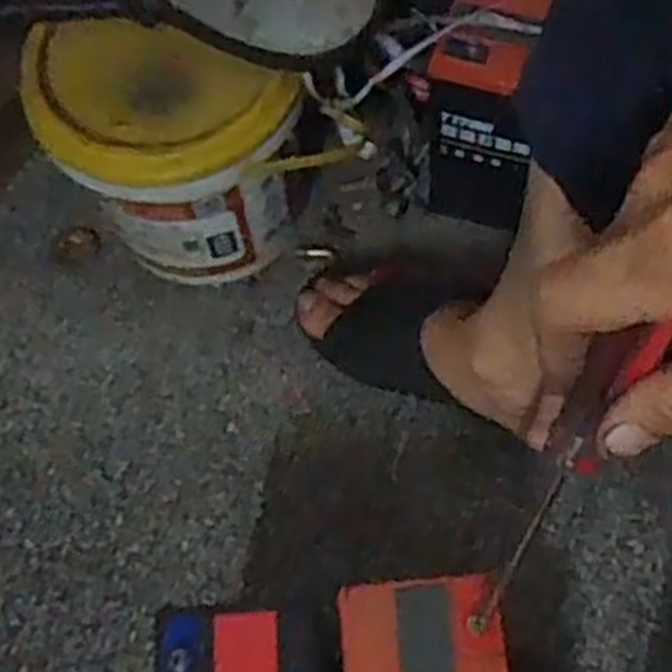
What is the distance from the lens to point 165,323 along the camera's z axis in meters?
0.70

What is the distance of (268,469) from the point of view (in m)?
0.66

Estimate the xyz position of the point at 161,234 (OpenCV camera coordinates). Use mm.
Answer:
(-115, -67, 651)

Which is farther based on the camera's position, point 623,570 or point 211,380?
point 211,380

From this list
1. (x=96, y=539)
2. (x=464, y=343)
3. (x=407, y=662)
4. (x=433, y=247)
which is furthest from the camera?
(x=433, y=247)

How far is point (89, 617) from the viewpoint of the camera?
2.026 feet

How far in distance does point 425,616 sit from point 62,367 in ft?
1.18

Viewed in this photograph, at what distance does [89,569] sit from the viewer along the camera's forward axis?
0.63 meters

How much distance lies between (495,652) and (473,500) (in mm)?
204

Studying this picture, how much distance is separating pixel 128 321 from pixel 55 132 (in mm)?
158

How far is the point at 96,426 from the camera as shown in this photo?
674 millimetres

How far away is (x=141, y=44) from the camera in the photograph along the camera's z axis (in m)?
0.59

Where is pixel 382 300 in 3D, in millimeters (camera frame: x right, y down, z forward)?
(32, -24, 659)

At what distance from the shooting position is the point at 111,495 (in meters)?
0.66

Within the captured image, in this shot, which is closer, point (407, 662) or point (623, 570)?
point (407, 662)

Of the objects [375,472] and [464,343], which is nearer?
[464,343]

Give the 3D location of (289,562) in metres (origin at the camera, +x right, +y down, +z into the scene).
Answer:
(-0.030, 0.145, 0.627)

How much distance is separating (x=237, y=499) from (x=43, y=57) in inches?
11.91

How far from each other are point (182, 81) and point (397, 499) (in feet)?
0.97

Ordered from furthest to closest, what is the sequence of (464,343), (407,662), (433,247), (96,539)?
(433,247) → (96,539) → (464,343) → (407,662)

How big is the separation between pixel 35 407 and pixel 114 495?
0.09 meters

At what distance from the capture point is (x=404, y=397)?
26.44 inches

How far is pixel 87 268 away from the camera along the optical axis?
728 millimetres
